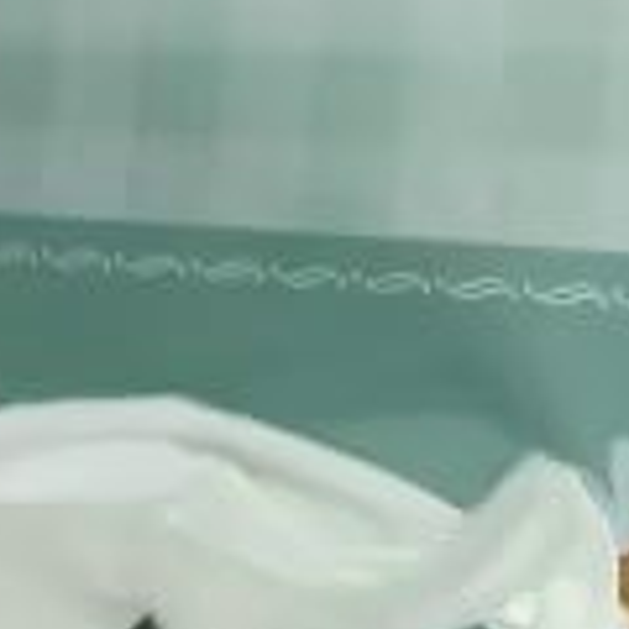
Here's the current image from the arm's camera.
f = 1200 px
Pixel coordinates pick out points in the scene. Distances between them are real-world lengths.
The distance from point (7, 317) to point (306, 432) is 0.15 m.
In this image, the depth of point (432, 390) is roughly 0.50 m.
In the real scene, point (275, 275) and point (348, 285) are separated by 0.03 m, point to point.
Relative to the camera, point (275, 275) sits at a depth of 0.52 m.
Relative to the camera, point (348, 285) sits at a depth of 0.51 m.
